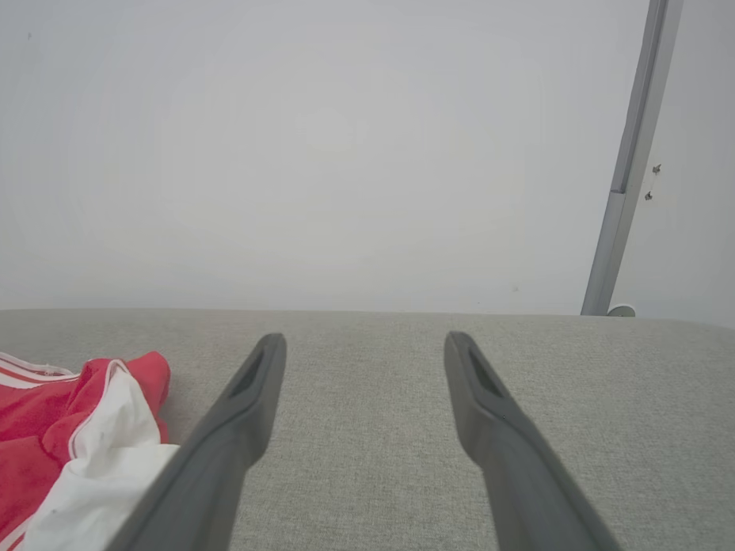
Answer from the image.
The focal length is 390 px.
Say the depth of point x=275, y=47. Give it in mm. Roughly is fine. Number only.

471

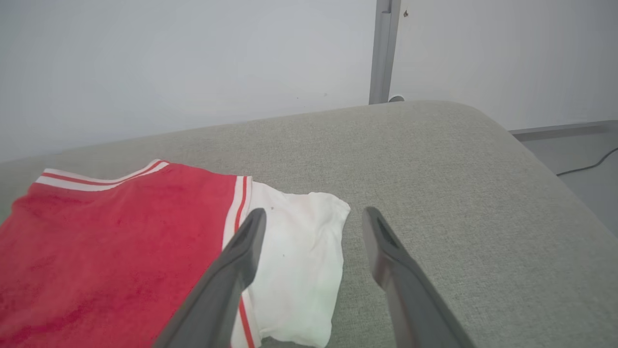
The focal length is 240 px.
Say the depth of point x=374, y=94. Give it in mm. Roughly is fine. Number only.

560

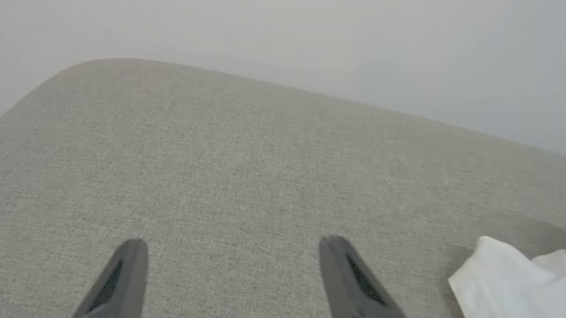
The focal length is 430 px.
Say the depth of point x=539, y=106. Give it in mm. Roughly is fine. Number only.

592

